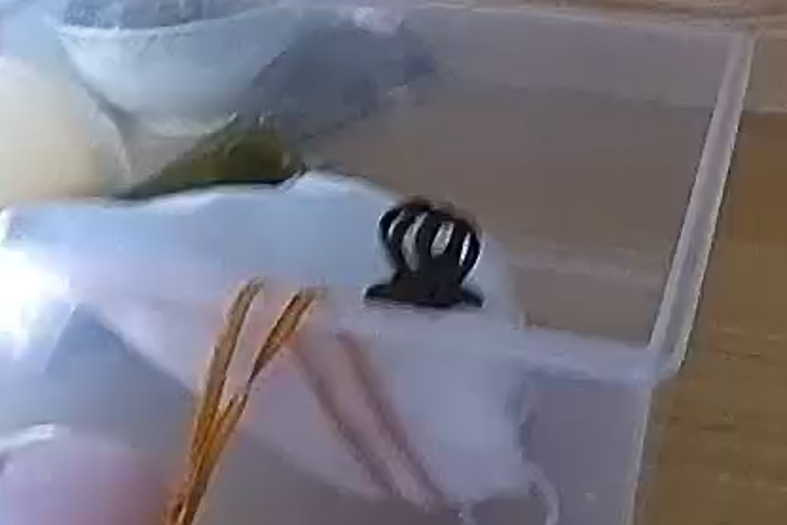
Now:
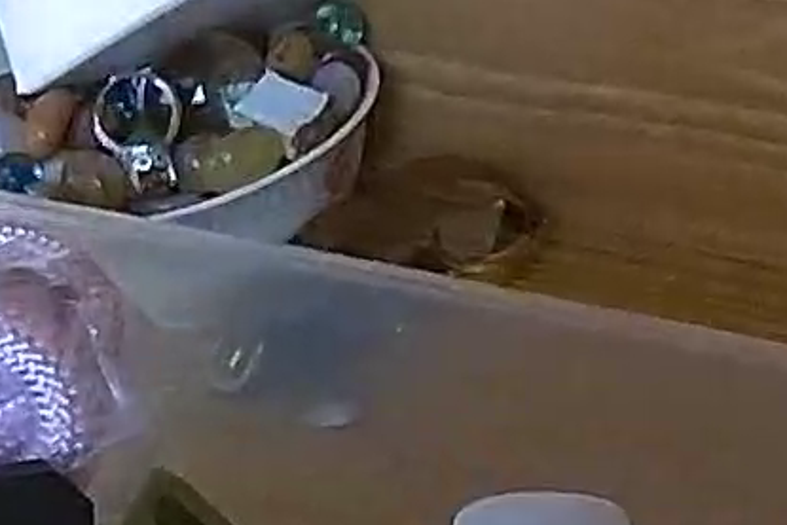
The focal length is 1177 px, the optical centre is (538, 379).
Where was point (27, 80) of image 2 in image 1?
out of view
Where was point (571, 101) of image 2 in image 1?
out of view
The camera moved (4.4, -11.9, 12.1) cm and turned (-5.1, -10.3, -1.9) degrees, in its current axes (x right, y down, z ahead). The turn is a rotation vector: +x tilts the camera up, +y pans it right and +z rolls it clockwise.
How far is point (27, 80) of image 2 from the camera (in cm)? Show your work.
Same point in image 1: out of view, so can't triangulate
Estimated depth ~ 27.2 cm
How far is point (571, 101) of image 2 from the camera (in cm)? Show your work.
Same point in image 1: out of view, so can't triangulate
Estimated depth ~ 30.4 cm
